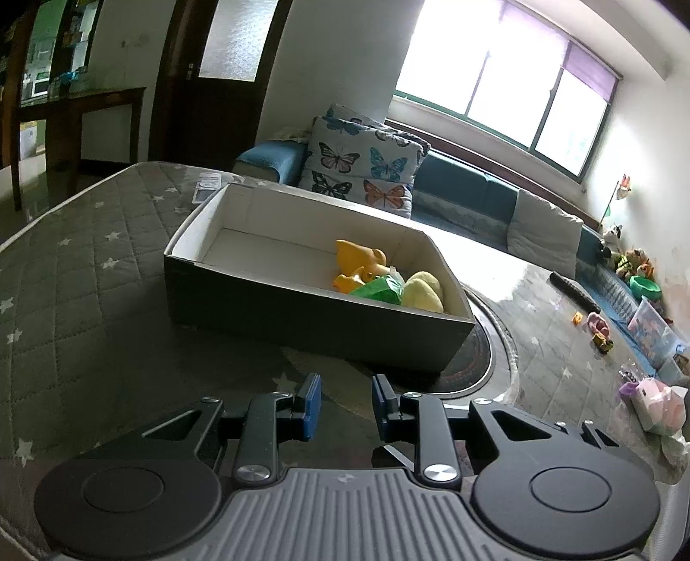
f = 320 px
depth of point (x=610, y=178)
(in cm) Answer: 195.8 centimetres
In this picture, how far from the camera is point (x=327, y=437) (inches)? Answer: 8.8 inches
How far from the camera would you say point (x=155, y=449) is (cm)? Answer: 6.1 centimetres
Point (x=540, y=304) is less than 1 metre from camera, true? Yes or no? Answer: Yes
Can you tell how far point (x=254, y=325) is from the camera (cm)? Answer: 26.4 centimetres
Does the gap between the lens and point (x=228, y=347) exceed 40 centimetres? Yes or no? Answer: No
